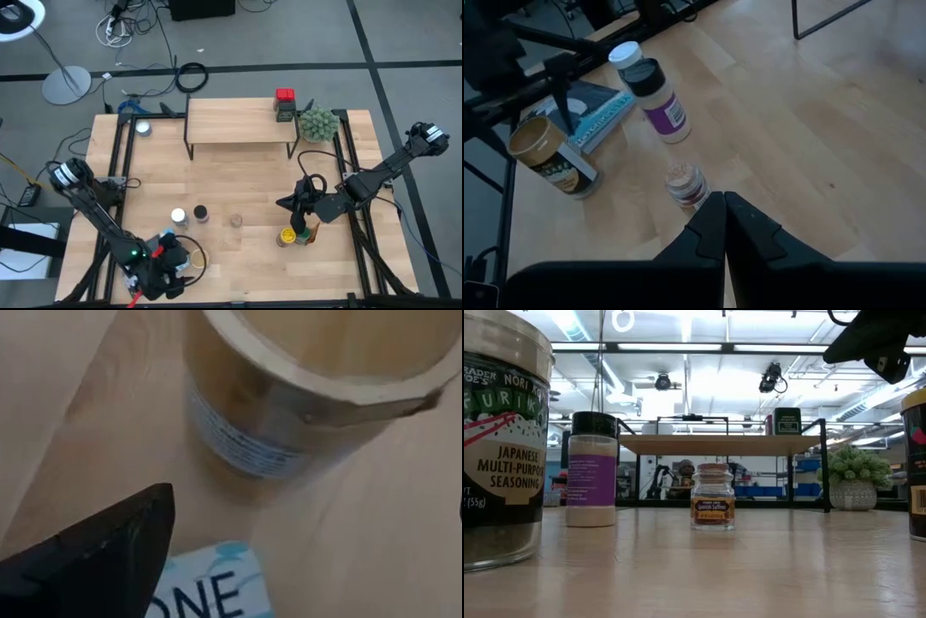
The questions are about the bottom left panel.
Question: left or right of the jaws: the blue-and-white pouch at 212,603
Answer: I'd say left.

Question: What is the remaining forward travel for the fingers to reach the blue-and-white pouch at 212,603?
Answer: Still 0.7 inches.

